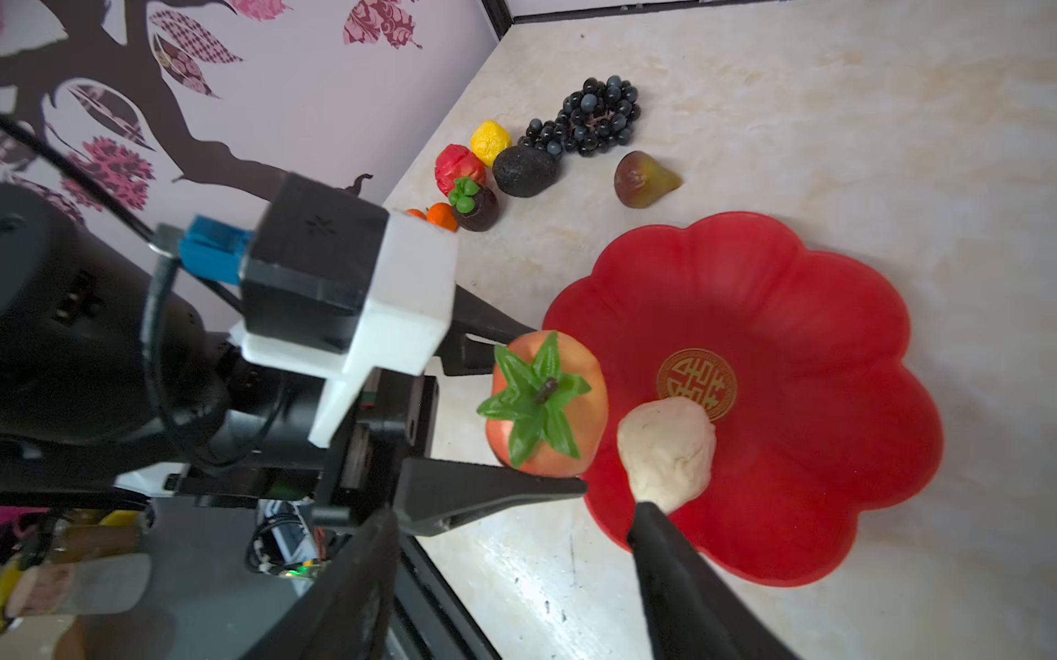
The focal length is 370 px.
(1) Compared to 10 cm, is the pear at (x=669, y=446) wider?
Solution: No
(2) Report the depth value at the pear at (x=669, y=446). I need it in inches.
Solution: 9.6 in from the camera.
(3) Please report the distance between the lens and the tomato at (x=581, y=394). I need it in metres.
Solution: Estimated at 0.140 m.
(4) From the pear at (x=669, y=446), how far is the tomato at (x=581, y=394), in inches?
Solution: About 5.5 in, straight-line.
